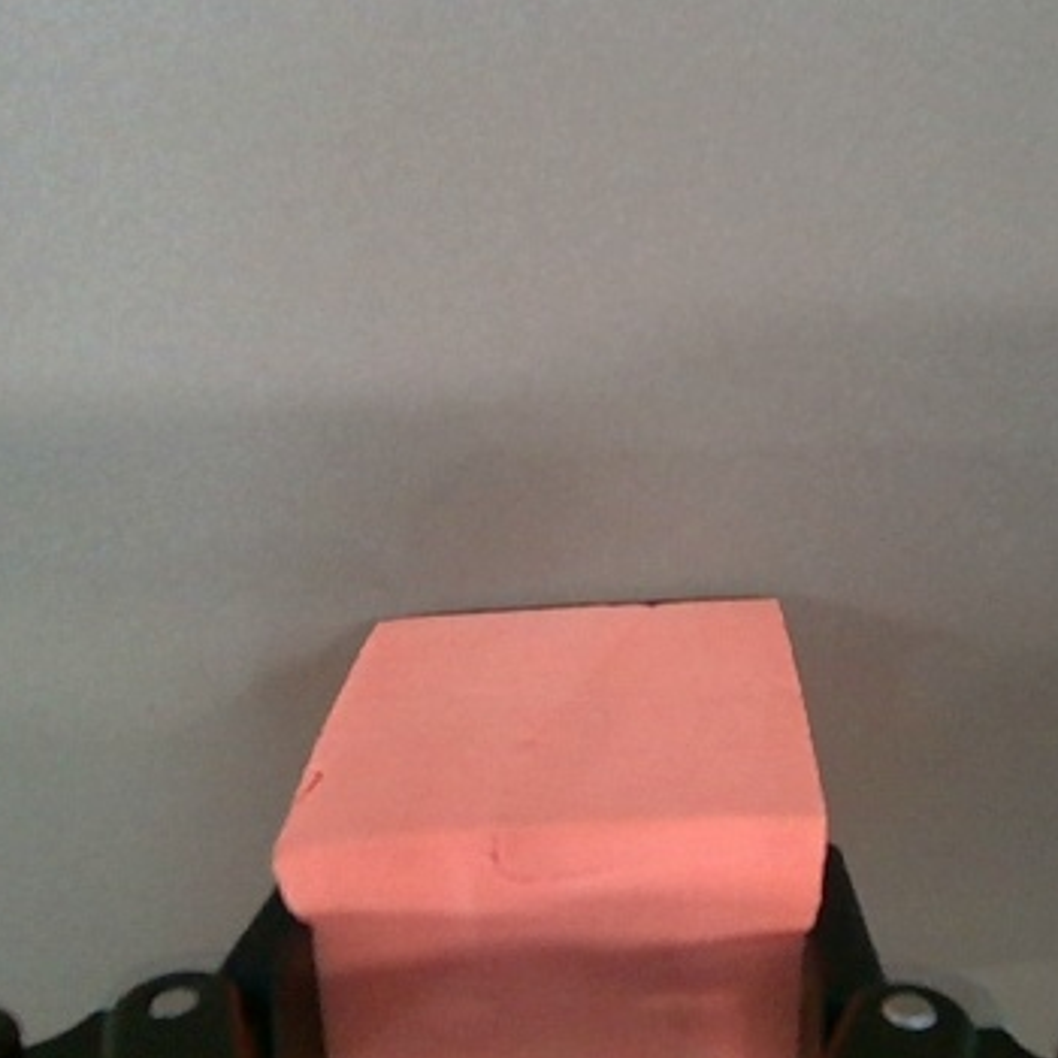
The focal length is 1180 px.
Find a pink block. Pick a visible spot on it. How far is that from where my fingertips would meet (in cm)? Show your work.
Where the fingertips would meet: pixel (573, 933), depth ~ 16.4 cm
Pink block: pixel (554, 841), depth ~ 13.1 cm
Ahead = object depth - fingertip depth = 13.1 - 16.4 = -3.3 cm
Right of the fingertips ~ 0.0 cm
Down from the fingertips ~ -2.3 cm
Distance = sqrt(ahead**2 + right**2 + down**2) = sqrt((-3.3)**2 + 0.0**2 + (-2.3)**2) = 4.0 cm
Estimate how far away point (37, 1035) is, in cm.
21.6
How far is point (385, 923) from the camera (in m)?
0.132
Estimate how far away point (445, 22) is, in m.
0.162
